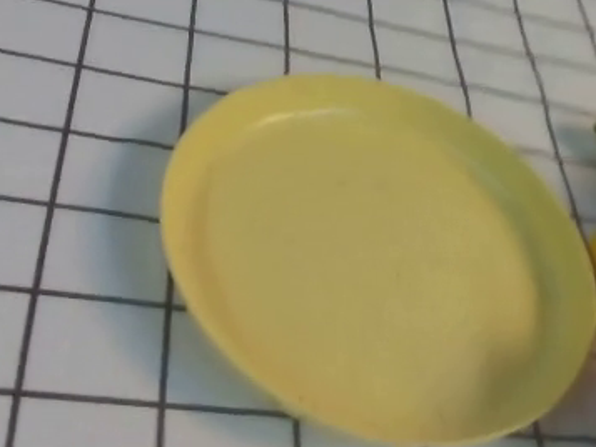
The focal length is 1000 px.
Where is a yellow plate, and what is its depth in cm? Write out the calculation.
Location: (371, 254)
Endpoints: (204, 113), (550, 410)
Apparent span = √((550 − 204)² + (410 − 113)²) = 456 px
Physical span ≈ 18.4 cm
Depth = focal length × physical span ÷ apparent span = 1000 × 18.4 ÷ 456 = 40.4 cm
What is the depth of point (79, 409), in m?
0.335
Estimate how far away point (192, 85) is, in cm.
45.7
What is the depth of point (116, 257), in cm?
37.8
